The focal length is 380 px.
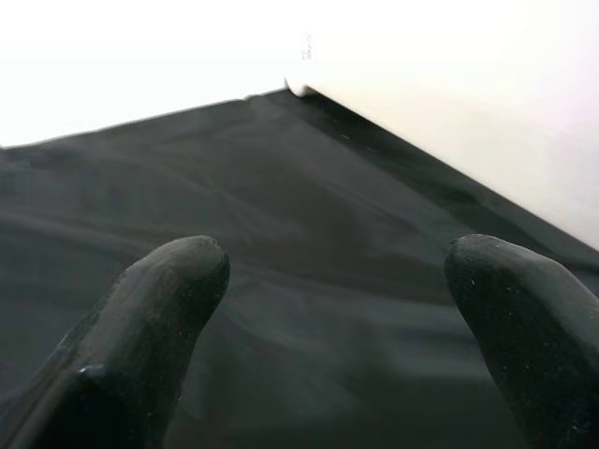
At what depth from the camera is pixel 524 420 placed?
7.0 cm

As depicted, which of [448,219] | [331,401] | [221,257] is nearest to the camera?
[221,257]

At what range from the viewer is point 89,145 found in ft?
1.188

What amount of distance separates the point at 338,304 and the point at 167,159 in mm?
221

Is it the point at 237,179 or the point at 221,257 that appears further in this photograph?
the point at 237,179

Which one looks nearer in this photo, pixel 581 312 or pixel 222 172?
pixel 581 312

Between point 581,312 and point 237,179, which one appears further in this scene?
point 237,179

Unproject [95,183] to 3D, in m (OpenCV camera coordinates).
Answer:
(-0.170, -0.033, 0.307)

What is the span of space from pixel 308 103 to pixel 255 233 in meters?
0.234

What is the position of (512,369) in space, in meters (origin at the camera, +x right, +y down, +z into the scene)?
(0.040, 0.028, 0.073)

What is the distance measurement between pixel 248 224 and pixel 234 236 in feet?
0.051

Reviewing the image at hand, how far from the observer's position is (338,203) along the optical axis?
0.275m

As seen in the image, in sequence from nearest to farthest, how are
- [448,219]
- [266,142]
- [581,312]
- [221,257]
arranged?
1. [581,312]
2. [221,257]
3. [448,219]
4. [266,142]

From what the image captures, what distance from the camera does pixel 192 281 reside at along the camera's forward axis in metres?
0.078

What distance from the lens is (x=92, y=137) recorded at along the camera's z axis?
0.373m

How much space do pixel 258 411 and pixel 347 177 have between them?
0.193 m

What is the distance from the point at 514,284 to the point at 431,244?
0.165 m

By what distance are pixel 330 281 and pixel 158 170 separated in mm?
192

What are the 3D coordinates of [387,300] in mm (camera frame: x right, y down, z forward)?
(44, 40, 199)

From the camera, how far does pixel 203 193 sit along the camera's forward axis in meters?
0.291

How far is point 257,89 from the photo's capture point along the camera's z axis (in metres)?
0.457

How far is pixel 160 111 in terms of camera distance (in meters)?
0.418

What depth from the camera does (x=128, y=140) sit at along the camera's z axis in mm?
368
